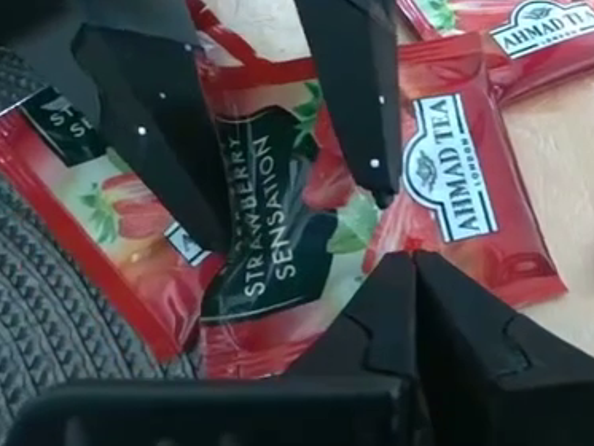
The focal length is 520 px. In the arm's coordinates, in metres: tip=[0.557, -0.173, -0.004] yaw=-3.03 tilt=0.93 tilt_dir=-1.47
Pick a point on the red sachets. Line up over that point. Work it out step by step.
Red sachets: at (365, 203)
Spot straight below the gripper: (405, 264)
Error right in the image ≈ -0.009 m
Error up in the image ≈ 0.010 m
Image right, in the arm's axes = (cos(yaw), sin(yaw)) = (cos(-3.03), sin(-3.03)) = (-0.994, -0.111)
Image up, in the arm's axes = (-sin(yaw), cos(yaw)) = (0.111, -0.994)
Move = error right × image right + error up × image up = -0.009 × (-0.994, -0.111) + 0.010 × (0.111, -0.994) = (0.010, -0.009) m
Goal = tip + move = (0.557, -0.173) + (0.010, -0.009) = (0.567, -0.182) m
Length of the move = √(0.010² + (-0.009)²) = 0.013 m
Lined up before the move (within 0.02 m)? 0.013 < 0.02, so yes
